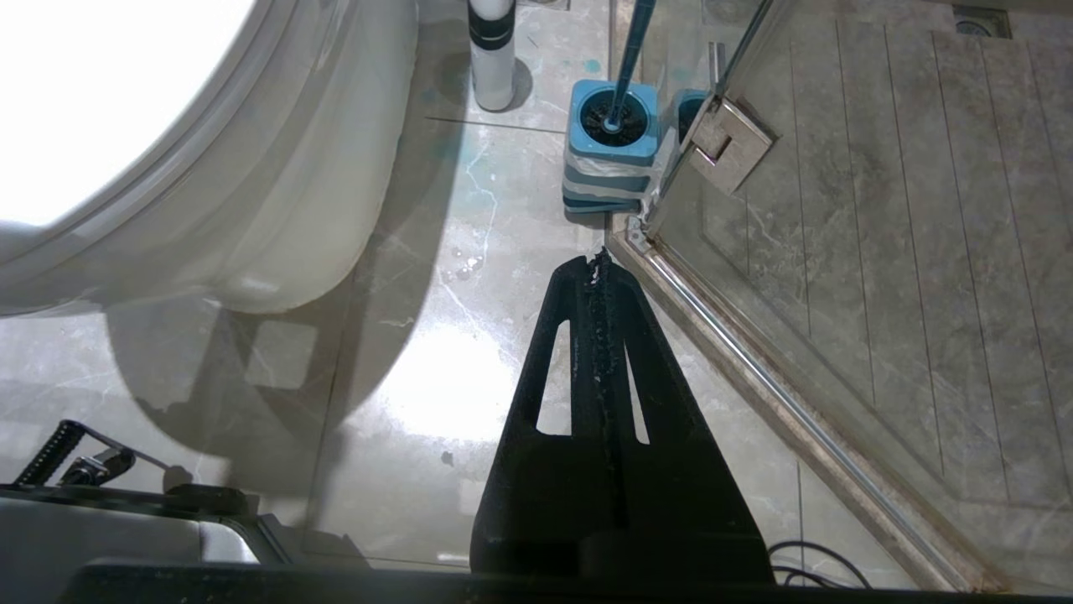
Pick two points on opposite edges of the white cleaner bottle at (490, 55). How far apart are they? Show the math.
Physical size ≈ 5.6 cm
Edges: (471, 55), (514, 55)
Size in pixels = 514 - 471 = 43 px
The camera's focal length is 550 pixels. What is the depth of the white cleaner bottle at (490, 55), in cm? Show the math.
Distance = focal length * physical size / size in pixels = 550 * 5.6 / 43 = 71.6 cm
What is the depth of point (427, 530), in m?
0.617
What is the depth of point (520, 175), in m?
0.775
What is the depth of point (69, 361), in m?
0.660
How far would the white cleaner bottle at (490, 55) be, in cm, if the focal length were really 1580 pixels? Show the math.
Distance = focal length * physical size / size in pixels = 1580 * 5.6 / 43 = 205.8 cm
